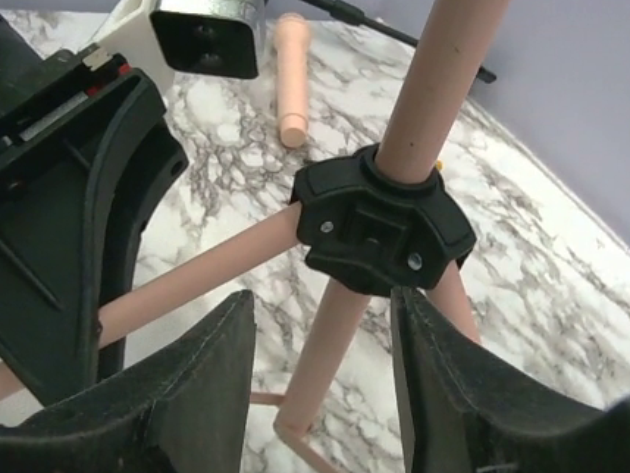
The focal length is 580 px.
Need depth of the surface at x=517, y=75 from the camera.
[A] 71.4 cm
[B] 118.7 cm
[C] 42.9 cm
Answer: A
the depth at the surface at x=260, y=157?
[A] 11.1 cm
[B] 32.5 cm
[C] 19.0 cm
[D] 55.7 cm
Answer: D
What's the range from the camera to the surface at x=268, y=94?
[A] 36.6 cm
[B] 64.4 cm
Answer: B
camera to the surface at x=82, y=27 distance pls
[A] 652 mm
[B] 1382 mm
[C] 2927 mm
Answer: A
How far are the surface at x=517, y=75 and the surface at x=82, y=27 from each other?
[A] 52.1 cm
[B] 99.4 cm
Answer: A
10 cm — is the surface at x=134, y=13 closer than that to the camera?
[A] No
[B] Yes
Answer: A
